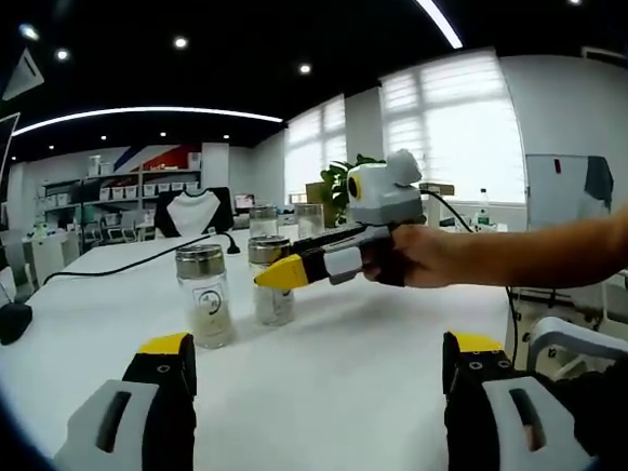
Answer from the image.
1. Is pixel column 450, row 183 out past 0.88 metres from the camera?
yep
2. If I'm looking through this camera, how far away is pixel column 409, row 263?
0.227 metres
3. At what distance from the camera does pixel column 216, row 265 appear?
0.175 metres
